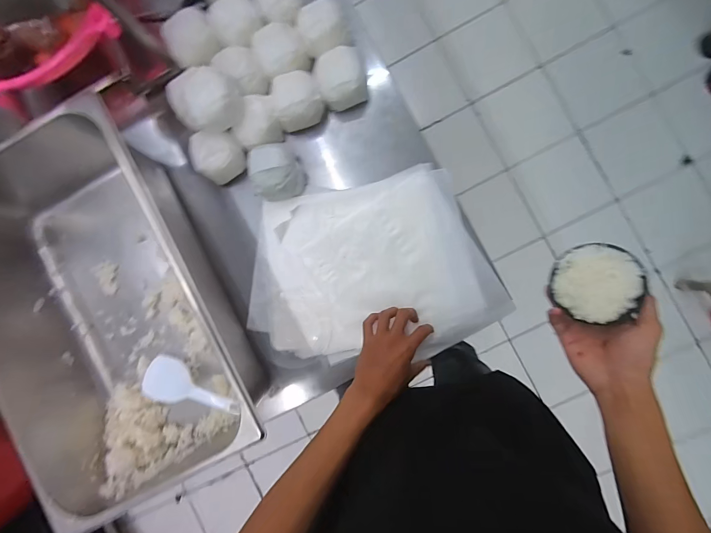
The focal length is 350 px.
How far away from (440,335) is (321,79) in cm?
44.6

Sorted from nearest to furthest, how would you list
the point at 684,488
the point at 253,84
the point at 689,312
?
the point at 684,488 < the point at 253,84 < the point at 689,312

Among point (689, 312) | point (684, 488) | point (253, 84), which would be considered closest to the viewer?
point (684, 488)

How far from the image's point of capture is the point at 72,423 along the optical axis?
1.764 feet

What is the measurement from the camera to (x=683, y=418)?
1.488m

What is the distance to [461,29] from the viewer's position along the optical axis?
141.9 cm

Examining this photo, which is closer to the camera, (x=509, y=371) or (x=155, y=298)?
(x=155, y=298)

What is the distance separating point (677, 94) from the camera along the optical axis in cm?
131.7

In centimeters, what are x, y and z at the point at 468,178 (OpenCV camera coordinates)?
(45.1, -35.4, 139.0)

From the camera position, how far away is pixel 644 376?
1.207 feet

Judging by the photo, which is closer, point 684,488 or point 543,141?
point 684,488

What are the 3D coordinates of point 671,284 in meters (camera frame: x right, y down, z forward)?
(1.166, 0.068, 1.283)

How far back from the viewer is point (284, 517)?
36.0cm

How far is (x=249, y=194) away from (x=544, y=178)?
1.215m

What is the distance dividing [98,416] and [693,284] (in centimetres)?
171.0

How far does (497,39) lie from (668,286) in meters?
1.171

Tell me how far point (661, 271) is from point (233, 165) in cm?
154.4

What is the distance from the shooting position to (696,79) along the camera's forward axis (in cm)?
128.8

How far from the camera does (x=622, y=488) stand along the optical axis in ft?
1.154

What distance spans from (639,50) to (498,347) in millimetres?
1262

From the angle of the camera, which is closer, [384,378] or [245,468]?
[384,378]

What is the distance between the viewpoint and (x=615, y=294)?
15.44 inches

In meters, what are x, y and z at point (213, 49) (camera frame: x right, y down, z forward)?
(-0.229, -0.351, 0.560)
